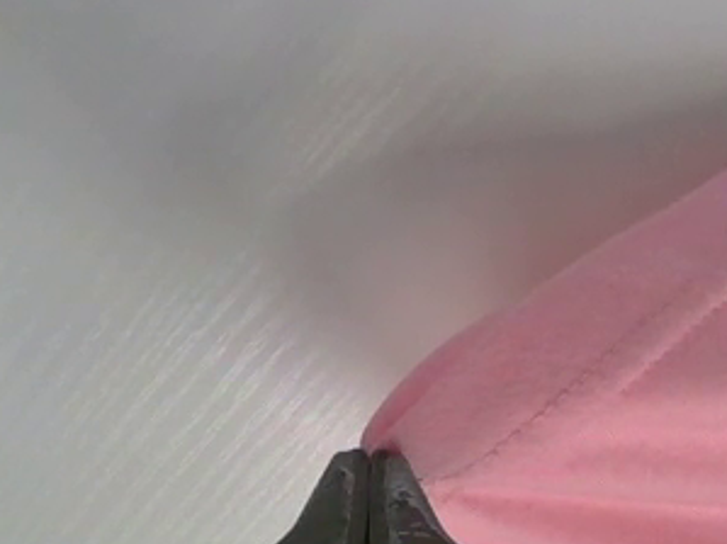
Operator: Depth of the spot at pixel (195, 37) from the viewer? Reply in plain English.
Robot: It's roughly 19.3 cm from the lens.
Operator: Tell me the distance from the camera to the spot at pixel (237, 486). Reply in plain English.
Robot: 21.1 cm or so.
Operator: I'd like to know the distance between the spot at pixel (195, 37) and the spot at pixel (139, 331). Reply in plain English.
Robot: I'd say 6.3 cm.
Operator: How far does the camera sit from the spot at pixel (324, 297)? Reply in plain English.
Robot: It's roughly 20.3 cm from the lens.
Operator: Can you tell how far the spot at pixel (47, 32) is from the camera? Reply in plain English.
Robot: It's roughly 19.2 cm from the lens.
Operator: How far is the spot at pixel (139, 331) from me, looking through this camera? Reply in plain English.
Robot: 20.3 cm from the camera.
